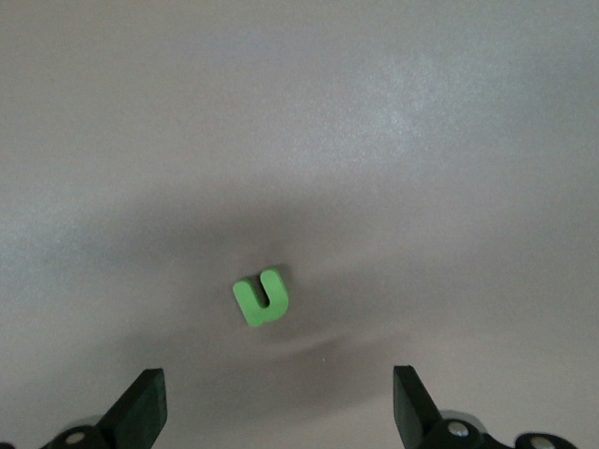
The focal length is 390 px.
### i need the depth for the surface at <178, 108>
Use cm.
18.5 cm

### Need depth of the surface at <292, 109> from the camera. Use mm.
184 mm

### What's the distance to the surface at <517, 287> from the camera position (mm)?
194 mm

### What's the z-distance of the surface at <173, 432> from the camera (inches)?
8.1 in

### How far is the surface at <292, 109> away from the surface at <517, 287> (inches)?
5.7 in

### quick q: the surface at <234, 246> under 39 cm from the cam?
yes

